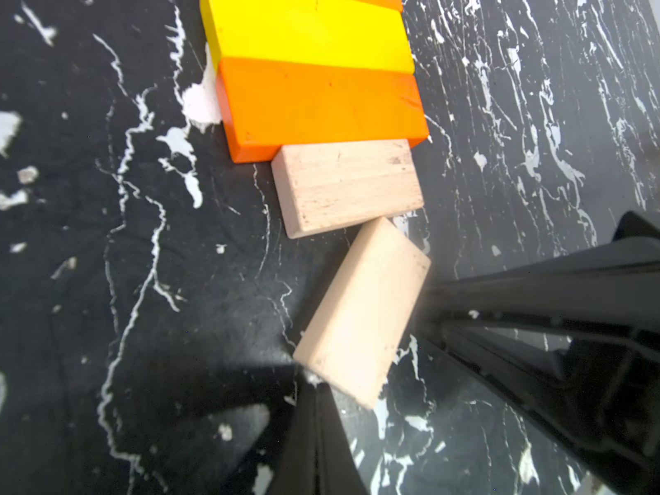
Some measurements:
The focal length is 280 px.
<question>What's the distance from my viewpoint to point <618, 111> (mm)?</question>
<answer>Around 290 mm.</answer>
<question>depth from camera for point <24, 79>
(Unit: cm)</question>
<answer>7.3 cm from the camera.</answer>
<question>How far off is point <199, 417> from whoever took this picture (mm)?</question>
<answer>Estimated at 83 mm.</answer>
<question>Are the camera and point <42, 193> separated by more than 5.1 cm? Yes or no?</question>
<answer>Yes.</answer>
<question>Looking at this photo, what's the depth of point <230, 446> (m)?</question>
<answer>Somewhere near 0.087 m.</answer>
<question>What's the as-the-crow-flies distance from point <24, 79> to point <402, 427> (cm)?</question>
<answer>approx 16.8 cm</answer>
